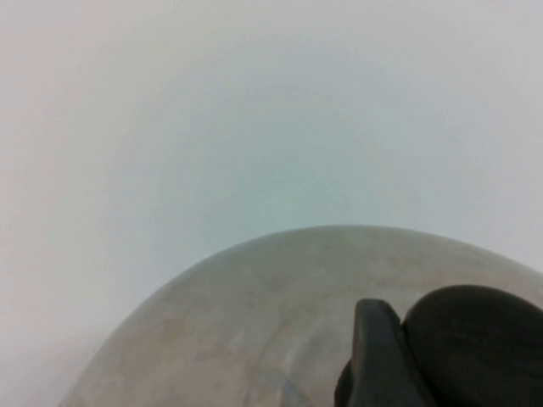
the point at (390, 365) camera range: 8 centimeters.
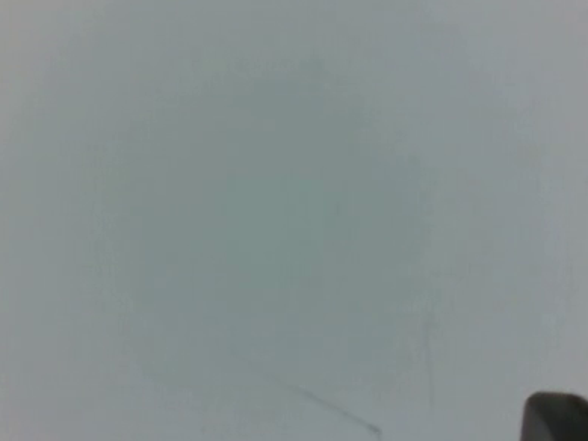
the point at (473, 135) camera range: 38 centimeters.
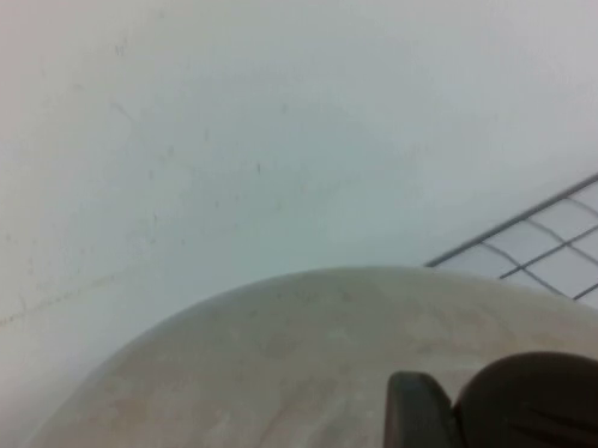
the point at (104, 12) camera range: 31 centimeters.
